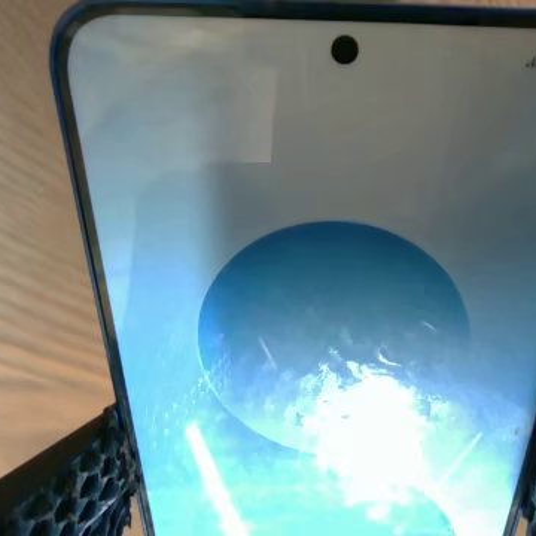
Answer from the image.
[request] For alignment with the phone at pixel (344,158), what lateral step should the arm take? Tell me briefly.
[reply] Roughly 0.3 cm right for the phone.
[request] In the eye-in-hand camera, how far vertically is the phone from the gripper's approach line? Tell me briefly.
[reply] The phone is 5.6 cm up.
